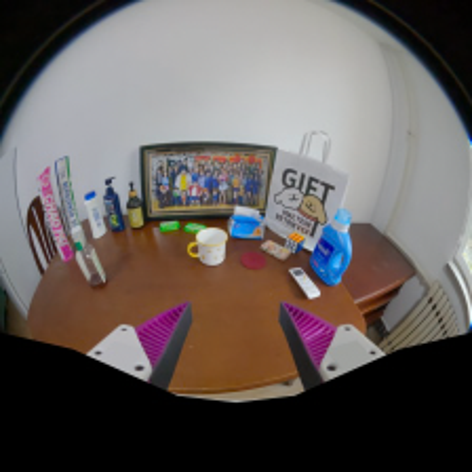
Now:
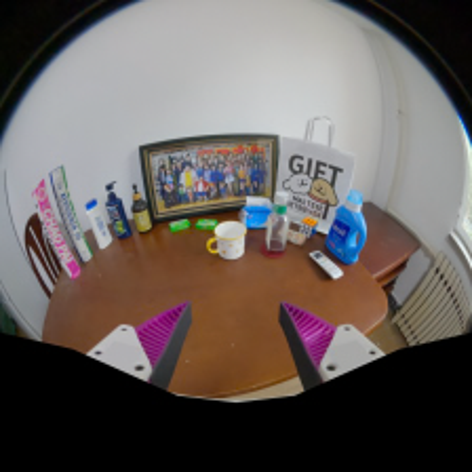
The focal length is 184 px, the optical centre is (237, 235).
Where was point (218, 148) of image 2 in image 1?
[215, 155]
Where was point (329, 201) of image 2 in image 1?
[319, 218]
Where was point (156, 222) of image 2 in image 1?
[149, 220]
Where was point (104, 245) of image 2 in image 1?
[98, 235]
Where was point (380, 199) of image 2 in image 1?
[380, 221]
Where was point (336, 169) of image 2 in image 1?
[327, 186]
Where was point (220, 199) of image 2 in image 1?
[212, 205]
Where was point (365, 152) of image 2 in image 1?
[369, 172]
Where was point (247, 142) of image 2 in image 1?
[245, 152]
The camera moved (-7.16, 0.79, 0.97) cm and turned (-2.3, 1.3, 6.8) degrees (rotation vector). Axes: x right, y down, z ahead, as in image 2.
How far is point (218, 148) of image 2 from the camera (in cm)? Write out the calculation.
Same point in image 1: (215, 155)
Lens distortion: too large to triangulate
Depth: about 70.8 cm
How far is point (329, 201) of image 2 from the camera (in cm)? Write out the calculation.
Same point in image 1: (319, 218)
Lens distortion: too large to triangulate
Depth: about 61.3 cm
